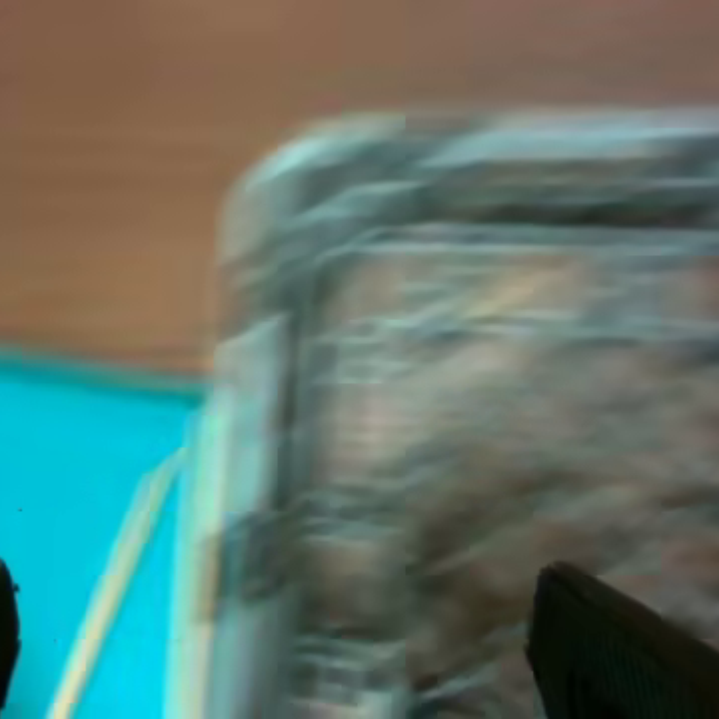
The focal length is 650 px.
The gap between the jaw tips and the grey dish rack near (578, 340) is about 21.8 cm.
